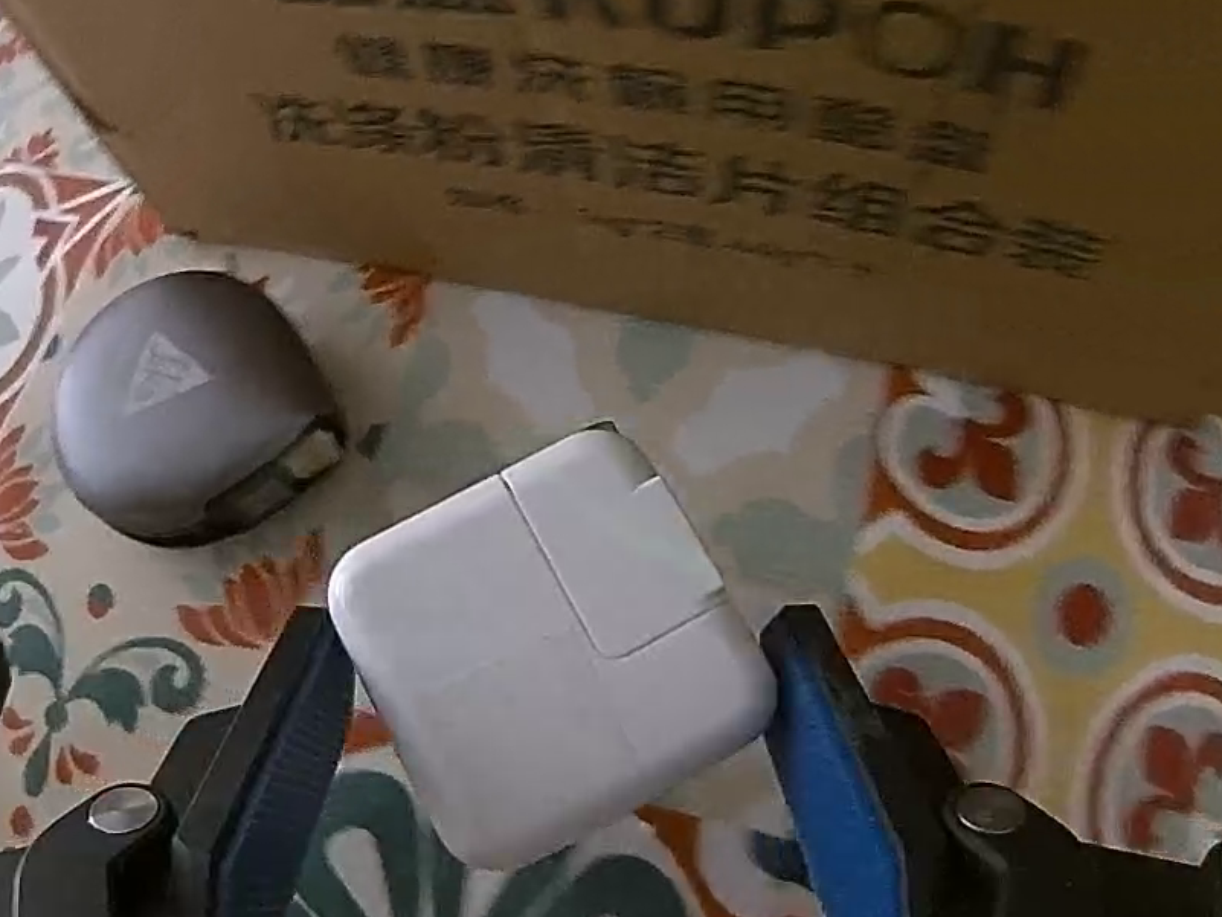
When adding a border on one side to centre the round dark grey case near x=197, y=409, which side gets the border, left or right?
left

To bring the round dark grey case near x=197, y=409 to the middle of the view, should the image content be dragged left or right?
right

